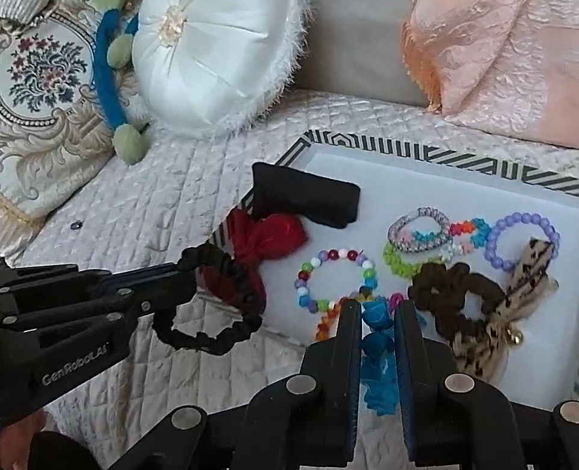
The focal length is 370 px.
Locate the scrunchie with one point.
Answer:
[216,332]

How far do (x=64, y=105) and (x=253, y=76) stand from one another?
405mm

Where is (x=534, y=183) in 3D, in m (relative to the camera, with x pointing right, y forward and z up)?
(0.225, 0.289, 0.047)

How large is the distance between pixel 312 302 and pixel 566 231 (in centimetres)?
23.5

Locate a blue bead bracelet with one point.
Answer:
(379, 357)

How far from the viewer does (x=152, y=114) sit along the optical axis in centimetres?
62.1

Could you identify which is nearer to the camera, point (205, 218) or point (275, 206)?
point (275, 206)

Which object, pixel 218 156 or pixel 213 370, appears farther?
pixel 218 156

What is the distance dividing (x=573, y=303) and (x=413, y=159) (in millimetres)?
215

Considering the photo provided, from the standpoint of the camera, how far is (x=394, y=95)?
0.516 meters

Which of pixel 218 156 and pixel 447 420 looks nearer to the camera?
pixel 447 420

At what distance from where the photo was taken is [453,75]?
0.392 meters

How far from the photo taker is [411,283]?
289 mm

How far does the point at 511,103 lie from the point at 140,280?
1.358 ft

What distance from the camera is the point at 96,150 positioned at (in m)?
0.632

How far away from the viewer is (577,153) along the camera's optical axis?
1.054 feet

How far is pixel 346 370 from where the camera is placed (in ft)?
0.289

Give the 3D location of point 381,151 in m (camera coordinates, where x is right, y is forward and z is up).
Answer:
(0.097, 0.384, 0.090)

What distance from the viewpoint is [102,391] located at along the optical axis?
0.317 meters
